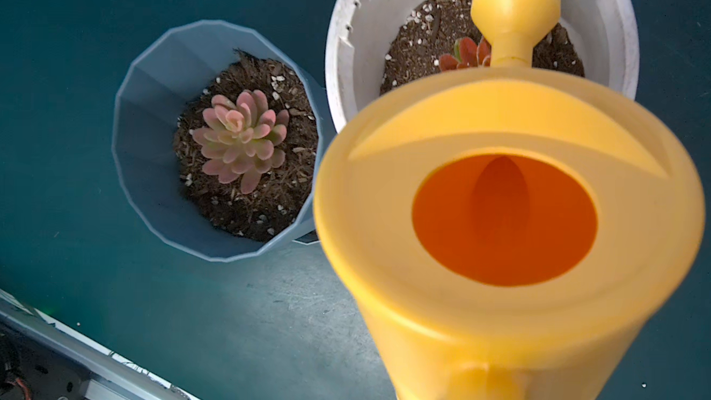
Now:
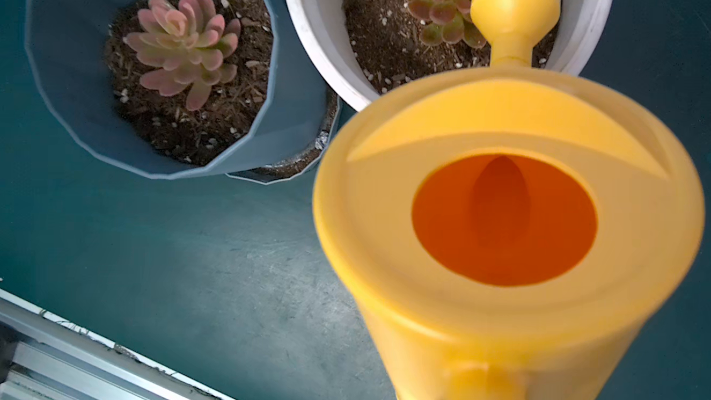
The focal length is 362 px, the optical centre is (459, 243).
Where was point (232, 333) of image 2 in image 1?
[273, 378]
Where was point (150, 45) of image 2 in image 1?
[212, 141]
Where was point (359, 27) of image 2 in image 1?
hidden
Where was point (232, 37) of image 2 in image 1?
[281, 127]
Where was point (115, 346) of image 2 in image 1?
[170, 387]
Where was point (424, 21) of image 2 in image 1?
hidden
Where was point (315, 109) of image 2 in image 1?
hidden
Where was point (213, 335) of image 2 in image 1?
[256, 380]
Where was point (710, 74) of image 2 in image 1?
out of view
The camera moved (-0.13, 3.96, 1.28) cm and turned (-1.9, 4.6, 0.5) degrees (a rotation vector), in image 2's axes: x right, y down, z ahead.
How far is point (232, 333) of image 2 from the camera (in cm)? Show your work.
Match in image 1: (273, 378)
Lens distortion: small, but non-square pixels can throw off triangulation
Depth ≈ 35.2 cm
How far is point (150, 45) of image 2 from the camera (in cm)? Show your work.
Match in image 1: (212, 141)
Lens distortion: small, but non-square pixels can throw off triangulation
Depth ≈ 21.6 cm
